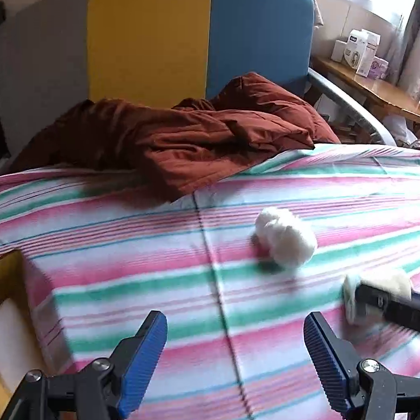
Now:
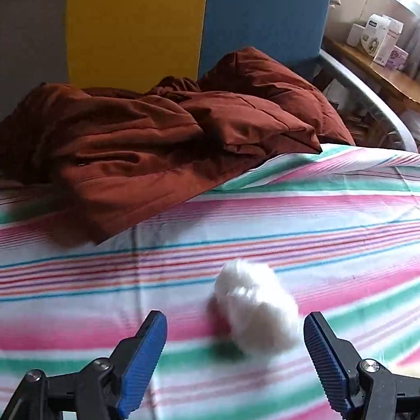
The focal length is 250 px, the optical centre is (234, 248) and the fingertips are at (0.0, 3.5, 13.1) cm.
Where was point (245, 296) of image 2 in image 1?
[276, 223]
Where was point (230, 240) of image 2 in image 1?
[260, 202]
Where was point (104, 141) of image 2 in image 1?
[173, 137]
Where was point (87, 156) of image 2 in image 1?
[162, 145]
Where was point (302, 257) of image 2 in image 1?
[308, 213]
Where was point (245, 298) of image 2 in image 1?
[277, 224]
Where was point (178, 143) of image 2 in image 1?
[219, 142]
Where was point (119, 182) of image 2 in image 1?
[186, 163]
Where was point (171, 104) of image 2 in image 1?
[208, 116]
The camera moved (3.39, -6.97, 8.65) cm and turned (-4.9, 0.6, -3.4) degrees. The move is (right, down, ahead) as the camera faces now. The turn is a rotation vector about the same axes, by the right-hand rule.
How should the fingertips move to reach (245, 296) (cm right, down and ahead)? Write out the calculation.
Same point in image 1: (276, 223)
Lens distortion: small
Corrected for the turn = (276, 223) rotated by (4.9, -0.6, 3.4) degrees = (276, 204)
Shift in y = 204 − 296 = -92 px
Pixels from centre = 204 − 248 = -44 px
Depth = (focal length × move down − pixels from centre × move ahead) ÷ shift = (250 × (-6.97) − (-44) × 8.65) ÷ (-92) = (-1742.5 − (-380.6)) ÷ (-92) = -1361.9 ÷ (-92) = 14.8 cm
Right of the camera = (x − centre x) × depth ÷ focal length = (245 − 234) × 14.8 ÷ 250 = 0.7 cm
Down from the camera = (y − centre y) × depth ÷ focal length = (296 − 248) × 14.8 ÷ 250 = 2.8 cm
From the fingertips = (right, down, depth) − fingertips = (0.7, 2.8, 14.8) − (0.0, 3.5, 13.1) = (0.7, -0.7, 1.7) cm
Between the fingers? no
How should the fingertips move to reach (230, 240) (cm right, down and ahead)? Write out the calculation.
Same point in image 1: (260, 202)
Lens distortion: small
Corrected for the turn = (260, 202) rotated by (4.9, -0.6, 3.4) degrees = (261, 181)
Shift in y = 181 − 240 = -59 px
Pixels from centre = 181 − 248 = -67 px
Depth = (focal length × move down − pixels from centre × move ahead) ÷ shift = (250 × (-6.97) − (-67) × 8.65) ÷ (-59) = (-1742.5 − (-579.55)) ÷ (-59) = -1162.95 ÷ (-59) = 19.7 cm
Right of the camera = (x − centre x) × depth ÷ focal length = (230 − 234) × 19.7 ÷ 250 = -0.3 cm
Down from the camera = (y − centre y) × depth ÷ focal length = (240 − 248) × 19.7 ÷ 250 = -0.6 cm
From the fingertips = (right, down, depth) − fingertips = (-0.3, -0.6, 19.7) − (0.0, 3.5, 13.1) = (-0.3, -4.1, 6.6) cm
Between the fingers? no
